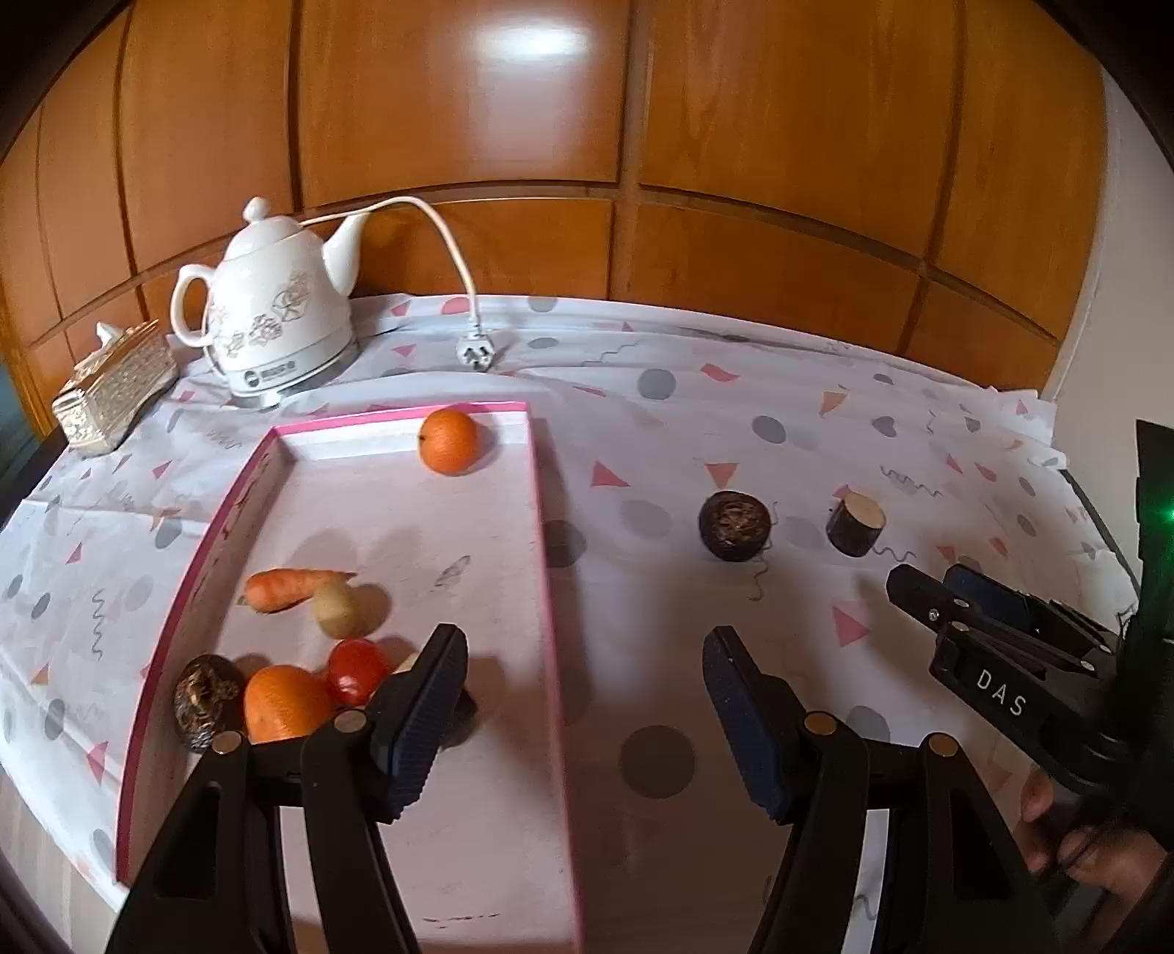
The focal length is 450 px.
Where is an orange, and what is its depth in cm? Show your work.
Location: (450, 448)
Opposite edges: (448, 408), (448, 475)
Size in pixels = 475 - 408 = 67 px
Real size ~ 3.9 cm
Distance from the camera = focal length * real size / size in pixels = 450 * 3.9 / 67 = 26.2 cm
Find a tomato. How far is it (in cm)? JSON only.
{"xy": [356, 667], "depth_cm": 14.8}
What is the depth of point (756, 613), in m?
0.211
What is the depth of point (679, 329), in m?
0.447
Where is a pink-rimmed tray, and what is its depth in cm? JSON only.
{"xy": [332, 492], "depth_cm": 25.1}
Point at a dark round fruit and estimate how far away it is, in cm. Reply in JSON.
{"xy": [731, 521], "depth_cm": 23.1}
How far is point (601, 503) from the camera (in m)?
0.258
